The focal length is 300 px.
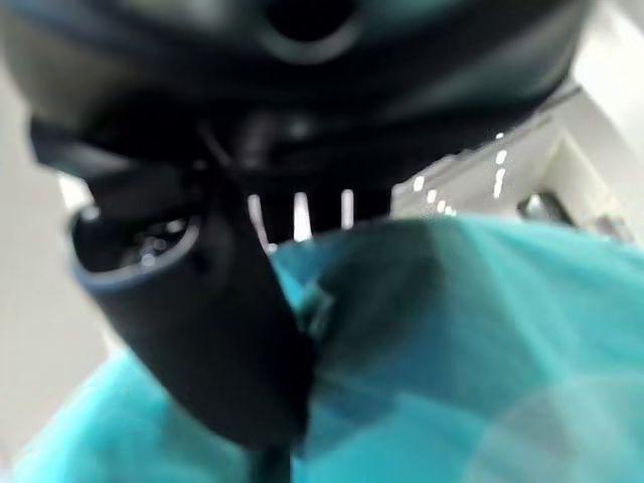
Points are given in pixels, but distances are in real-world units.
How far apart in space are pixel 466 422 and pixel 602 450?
28 mm

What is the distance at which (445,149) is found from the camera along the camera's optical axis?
65mm

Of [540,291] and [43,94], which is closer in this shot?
[43,94]

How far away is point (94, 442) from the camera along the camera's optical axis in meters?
0.073

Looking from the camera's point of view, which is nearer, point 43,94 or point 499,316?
point 43,94

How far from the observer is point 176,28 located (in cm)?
4.2

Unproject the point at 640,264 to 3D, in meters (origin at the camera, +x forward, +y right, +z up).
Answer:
(0.084, 0.090, -0.003)

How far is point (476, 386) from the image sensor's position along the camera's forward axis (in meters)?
0.070

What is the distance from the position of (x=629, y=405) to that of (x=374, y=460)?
0.059 metres

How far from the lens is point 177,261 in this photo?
52 mm

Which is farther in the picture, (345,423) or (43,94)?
(345,423)

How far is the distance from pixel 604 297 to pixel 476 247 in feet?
0.114

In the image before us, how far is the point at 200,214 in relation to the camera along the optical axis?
56 millimetres

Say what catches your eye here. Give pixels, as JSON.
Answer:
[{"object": "teal cloth", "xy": [474, 341]}]

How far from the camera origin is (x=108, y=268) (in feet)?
0.187

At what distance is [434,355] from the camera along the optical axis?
74mm

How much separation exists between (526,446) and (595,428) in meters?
0.016

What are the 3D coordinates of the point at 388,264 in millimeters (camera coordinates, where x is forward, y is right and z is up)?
(87, 19, -3)
